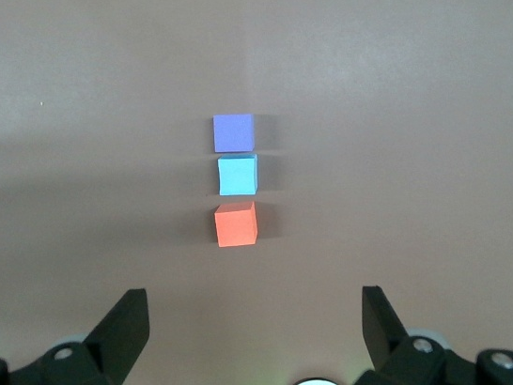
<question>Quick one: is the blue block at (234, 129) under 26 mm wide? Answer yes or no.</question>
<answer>No</answer>
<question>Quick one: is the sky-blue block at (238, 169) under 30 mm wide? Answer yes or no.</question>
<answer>No</answer>
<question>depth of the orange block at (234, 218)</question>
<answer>613 mm</answer>
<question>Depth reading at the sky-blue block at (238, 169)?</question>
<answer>598 mm</answer>
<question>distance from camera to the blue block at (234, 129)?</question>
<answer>587 mm</answer>
